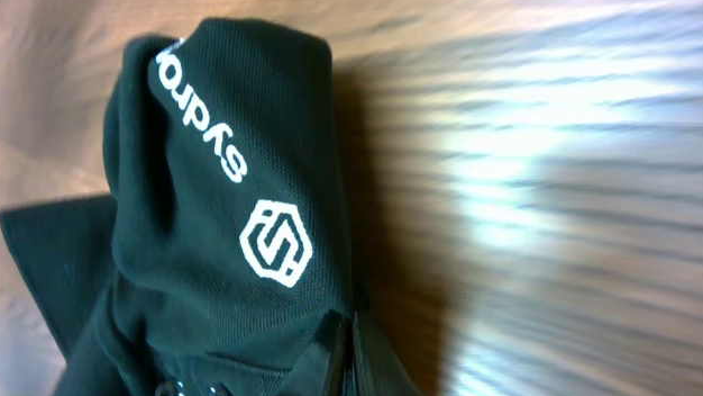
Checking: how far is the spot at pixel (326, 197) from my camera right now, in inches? Looks like 5.0 in.
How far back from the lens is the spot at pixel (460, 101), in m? The camera is 0.147 m from the spot at pixel (460, 101).
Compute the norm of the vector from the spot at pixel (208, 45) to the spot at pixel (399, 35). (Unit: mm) That's roughly 80 mm.
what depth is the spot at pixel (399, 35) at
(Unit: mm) Depth: 159 mm.
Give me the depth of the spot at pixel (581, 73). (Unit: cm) The camera is 12.6 cm from the spot at pixel (581, 73).
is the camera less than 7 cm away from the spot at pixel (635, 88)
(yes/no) No
